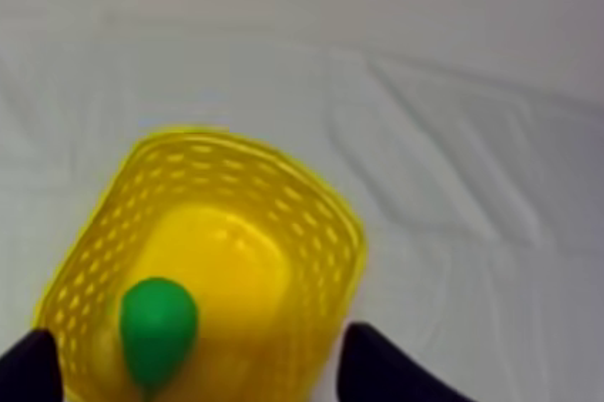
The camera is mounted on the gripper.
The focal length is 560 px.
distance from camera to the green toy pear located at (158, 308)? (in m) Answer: 0.391 meters
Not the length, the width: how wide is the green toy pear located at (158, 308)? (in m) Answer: 0.053 meters
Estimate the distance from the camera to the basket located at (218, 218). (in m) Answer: 0.464 meters
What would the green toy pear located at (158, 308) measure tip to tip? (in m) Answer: 0.087 meters
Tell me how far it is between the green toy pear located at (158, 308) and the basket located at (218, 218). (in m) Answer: 0.106 meters
